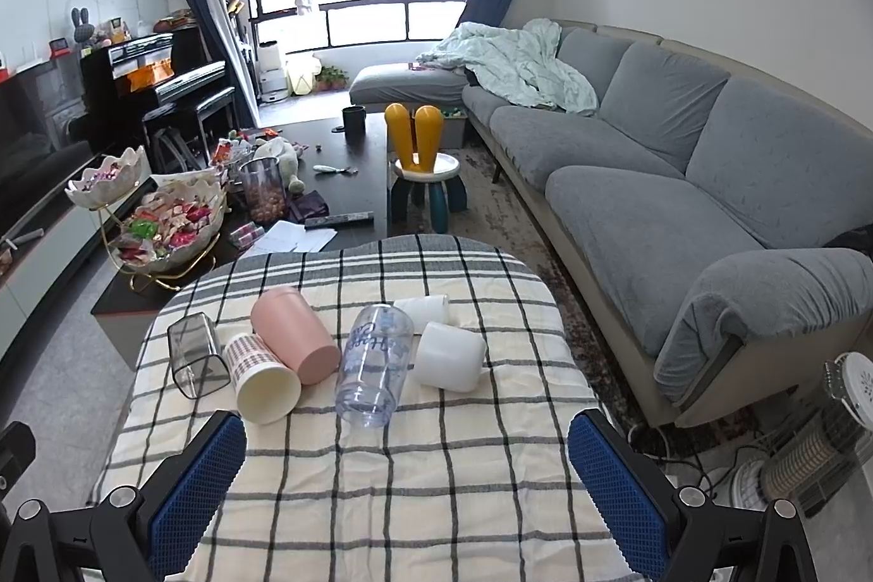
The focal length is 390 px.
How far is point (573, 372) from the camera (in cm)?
41.8
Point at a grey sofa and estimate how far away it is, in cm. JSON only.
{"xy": [686, 197], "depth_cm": 93.4}
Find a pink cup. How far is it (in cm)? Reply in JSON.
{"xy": [295, 334], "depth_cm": 40.6}
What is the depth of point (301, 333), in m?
0.407
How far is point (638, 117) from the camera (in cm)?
131.1
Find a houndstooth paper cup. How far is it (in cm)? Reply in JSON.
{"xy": [262, 378], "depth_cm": 36.0}
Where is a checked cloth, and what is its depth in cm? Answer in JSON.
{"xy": [401, 500], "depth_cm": 32.3}
